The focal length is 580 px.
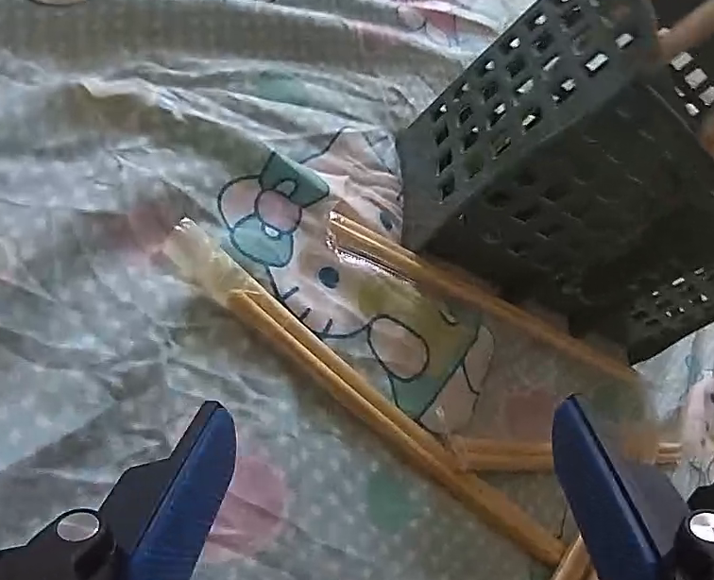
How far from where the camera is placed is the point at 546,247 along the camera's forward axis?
21.5 cm

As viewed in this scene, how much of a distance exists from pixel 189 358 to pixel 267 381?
0.023m

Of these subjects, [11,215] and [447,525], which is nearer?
[11,215]

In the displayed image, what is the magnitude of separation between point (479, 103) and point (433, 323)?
0.269ft

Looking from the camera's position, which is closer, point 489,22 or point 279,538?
point 279,538

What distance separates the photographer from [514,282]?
0.237 metres

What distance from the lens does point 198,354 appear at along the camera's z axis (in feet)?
0.467

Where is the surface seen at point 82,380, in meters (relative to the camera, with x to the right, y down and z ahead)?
(-0.062, 0.021, 0.121)

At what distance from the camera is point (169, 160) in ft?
0.526

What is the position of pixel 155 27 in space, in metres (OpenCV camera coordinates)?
(-0.070, -0.089, 0.177)

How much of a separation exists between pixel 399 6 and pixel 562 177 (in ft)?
0.557

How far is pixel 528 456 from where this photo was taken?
0.198m

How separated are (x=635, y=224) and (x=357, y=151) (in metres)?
0.109

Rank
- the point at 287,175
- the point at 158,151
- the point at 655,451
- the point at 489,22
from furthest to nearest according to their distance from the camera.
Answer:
the point at 489,22, the point at 655,451, the point at 287,175, the point at 158,151

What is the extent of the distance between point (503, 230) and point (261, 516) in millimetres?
131

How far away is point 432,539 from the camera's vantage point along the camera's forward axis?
0.161 metres

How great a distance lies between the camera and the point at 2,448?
103mm

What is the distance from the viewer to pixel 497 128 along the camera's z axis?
0.618 ft

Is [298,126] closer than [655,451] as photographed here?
Yes

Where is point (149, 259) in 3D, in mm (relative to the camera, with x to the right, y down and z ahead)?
(-54, -8, 144)

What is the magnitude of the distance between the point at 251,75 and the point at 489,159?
0.091m

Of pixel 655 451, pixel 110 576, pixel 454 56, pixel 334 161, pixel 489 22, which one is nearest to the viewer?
pixel 110 576

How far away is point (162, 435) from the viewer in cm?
12.8
